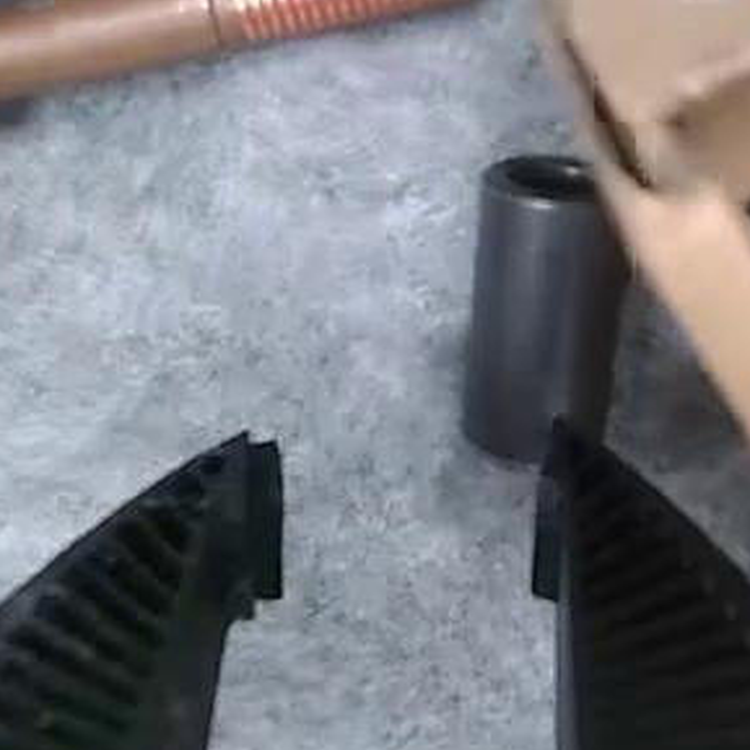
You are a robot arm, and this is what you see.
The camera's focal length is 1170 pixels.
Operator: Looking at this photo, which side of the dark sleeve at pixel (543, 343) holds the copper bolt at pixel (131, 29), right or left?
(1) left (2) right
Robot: 1
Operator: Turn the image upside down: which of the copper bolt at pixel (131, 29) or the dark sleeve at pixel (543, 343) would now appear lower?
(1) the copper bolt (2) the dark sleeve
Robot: 1
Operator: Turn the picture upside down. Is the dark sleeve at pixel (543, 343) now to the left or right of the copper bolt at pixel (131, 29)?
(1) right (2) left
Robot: 2
